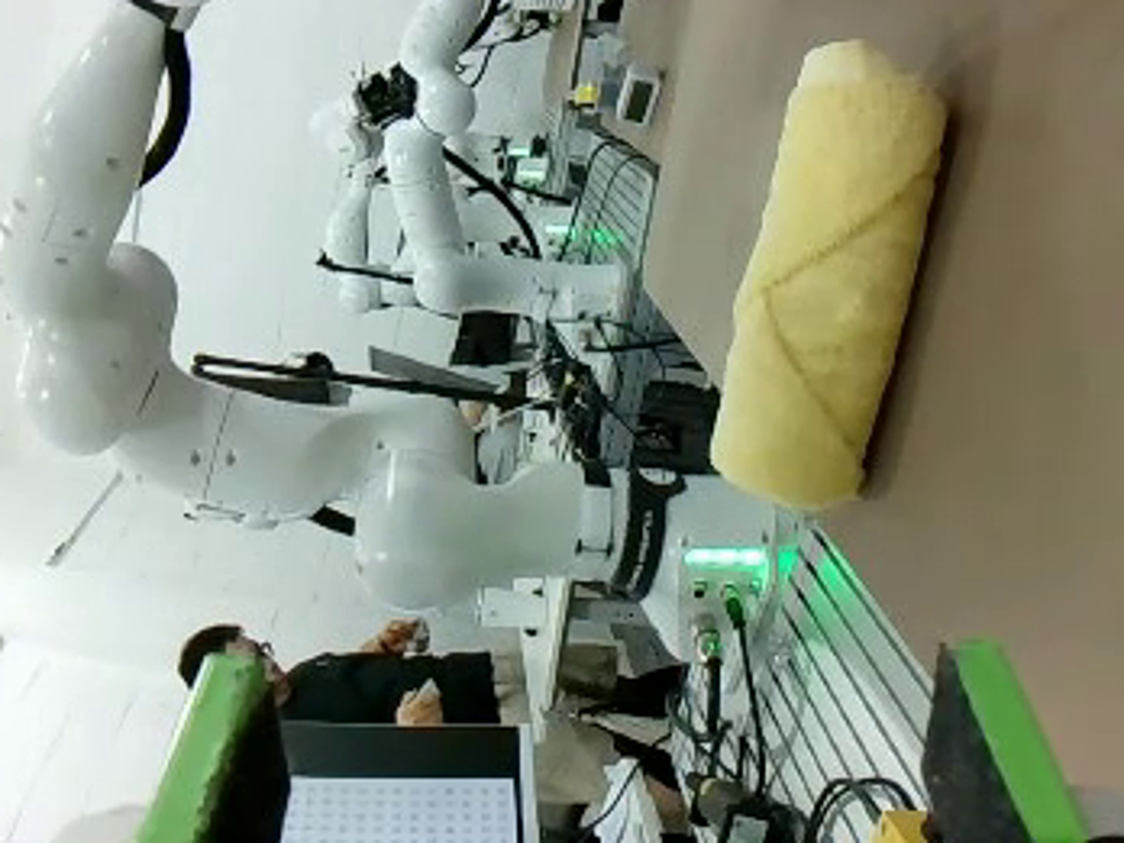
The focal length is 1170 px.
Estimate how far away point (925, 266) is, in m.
0.56
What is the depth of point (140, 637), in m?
3.87
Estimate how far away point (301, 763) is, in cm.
142.0
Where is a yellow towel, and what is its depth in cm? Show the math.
Position in the image: (834, 266)
Opposite edges: (773, 501), (884, 56)
Span in pixels = sqrt((884 - 773)**2 + (501 - 56)**2) = 459 px
Real span ~ 22.7 cm
Depth = focal length * real span / span in pixels = 1170 * 22.7 / 459 = 57.9 cm
